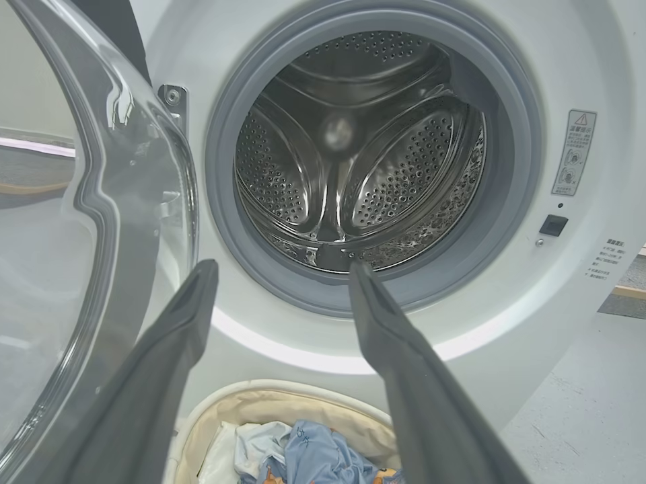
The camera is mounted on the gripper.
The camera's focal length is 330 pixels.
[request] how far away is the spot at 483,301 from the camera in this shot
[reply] approx. 0.418 meters
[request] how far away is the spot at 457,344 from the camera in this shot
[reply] approx. 0.439 meters
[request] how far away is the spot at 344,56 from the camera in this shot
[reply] approx. 0.573 meters
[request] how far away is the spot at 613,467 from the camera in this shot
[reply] approx. 0.701 meters
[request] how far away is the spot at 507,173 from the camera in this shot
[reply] approx. 0.343 meters
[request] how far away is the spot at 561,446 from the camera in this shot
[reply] approx. 0.723 meters
